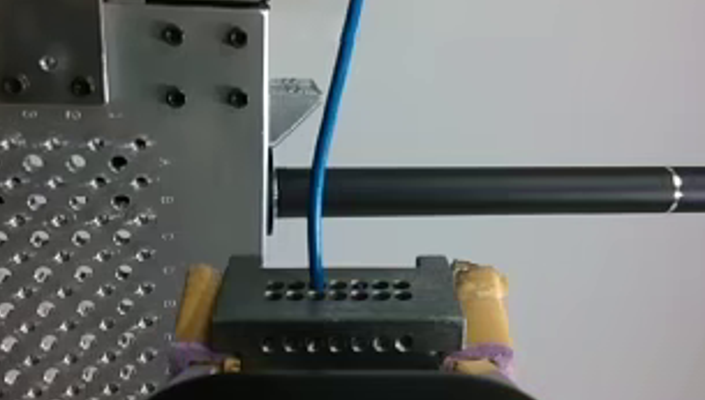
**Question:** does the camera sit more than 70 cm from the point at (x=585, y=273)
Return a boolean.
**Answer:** True

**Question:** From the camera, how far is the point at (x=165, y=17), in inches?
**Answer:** Approximately 13 in.

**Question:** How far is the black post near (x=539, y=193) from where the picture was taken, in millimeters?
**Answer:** About 424 mm from the camera.

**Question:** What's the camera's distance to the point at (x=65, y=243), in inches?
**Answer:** It's about 14 in away.

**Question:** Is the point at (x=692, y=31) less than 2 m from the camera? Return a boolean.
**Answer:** True

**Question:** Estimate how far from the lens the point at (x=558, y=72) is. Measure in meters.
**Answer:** Roughly 1.02 m from the viewpoint.

